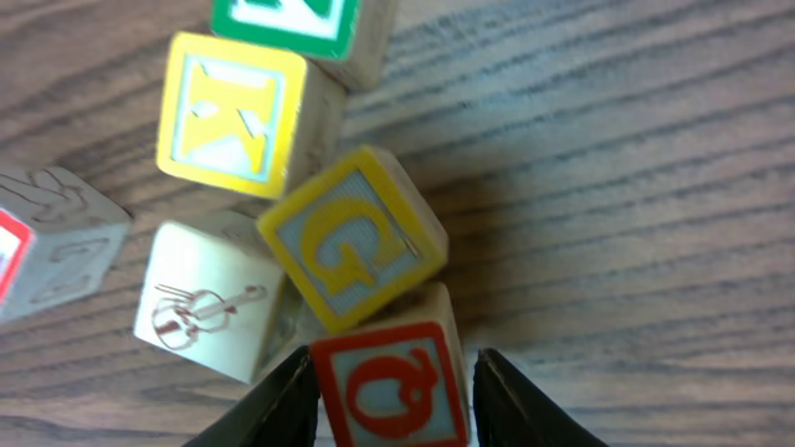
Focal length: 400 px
Operator: If a hook dragged the pale wooden block seen at (65,225) horizontally until it reached the nearer side edge of the picture, would it move right or left?
Robot: Left.
Operator: If you average the pixel positions of the cream picture block seen at (219,309) and the pale wooden block seen at (65,225), is the result to the left or right of the pale wooden block seen at (65,225)?
Robot: Right.
Operator: If a level laser beam moves upward across the image from its bottom, which of the pale wooden block seen at (65,225) or the cream picture block seen at (219,309) does it cross first?
Robot: The cream picture block.
